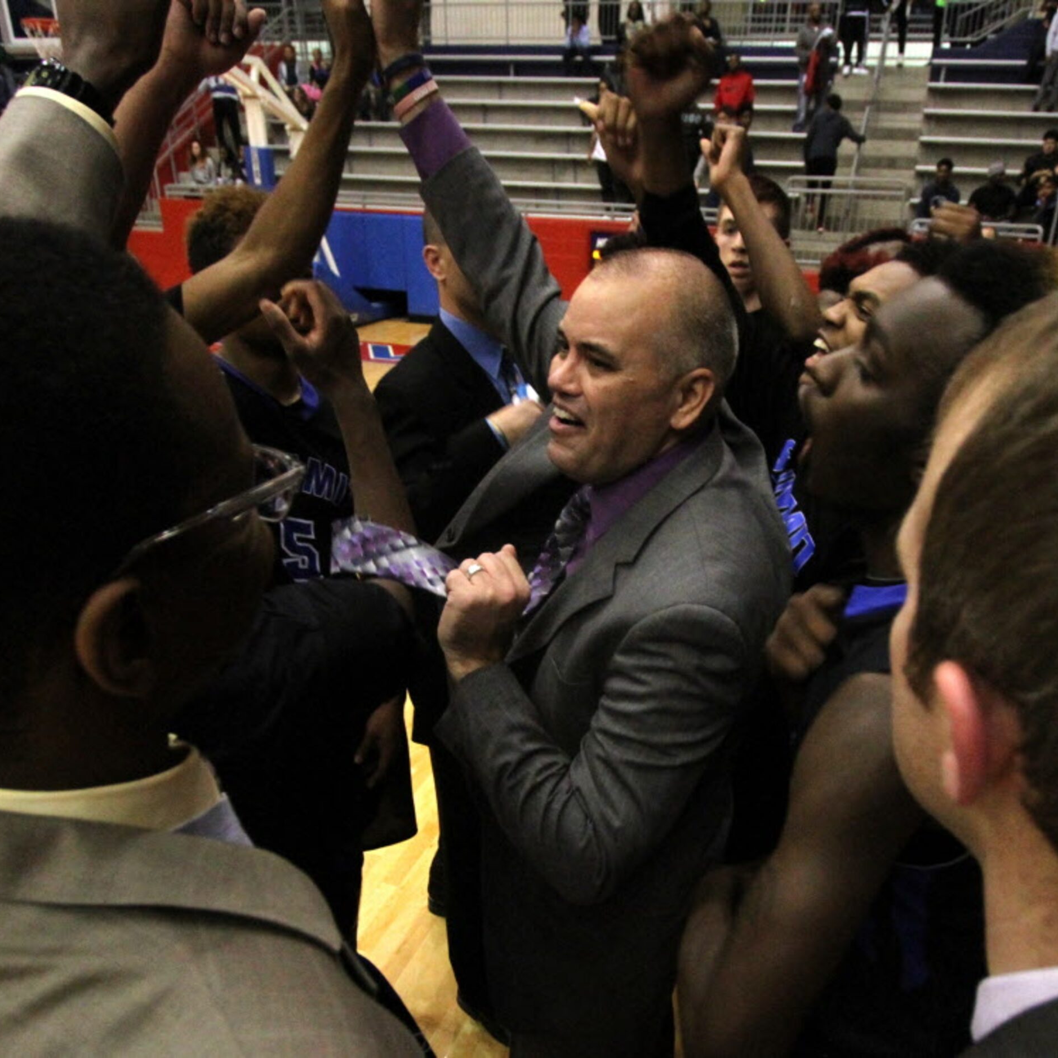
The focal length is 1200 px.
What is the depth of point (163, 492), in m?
0.595
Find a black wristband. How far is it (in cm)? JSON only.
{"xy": [69, 87], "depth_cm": 92.6}
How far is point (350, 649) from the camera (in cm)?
92.3
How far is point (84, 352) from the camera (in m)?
0.558
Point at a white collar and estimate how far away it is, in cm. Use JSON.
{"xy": [86, 805], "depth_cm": 61.2}
